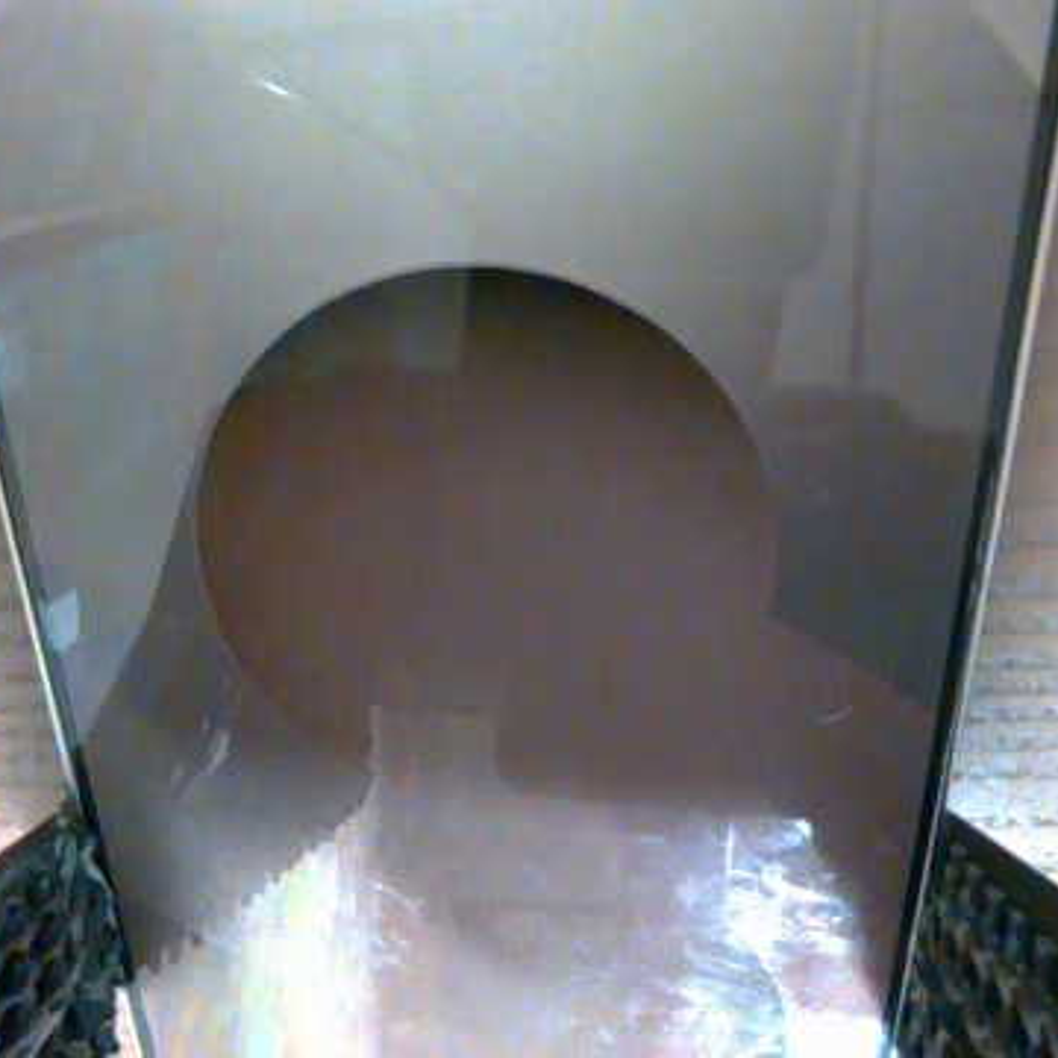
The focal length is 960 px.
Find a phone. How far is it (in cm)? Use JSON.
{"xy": [495, 304], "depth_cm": 7.2}
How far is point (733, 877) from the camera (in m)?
0.089
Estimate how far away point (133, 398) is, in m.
0.074
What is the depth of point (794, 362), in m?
0.073
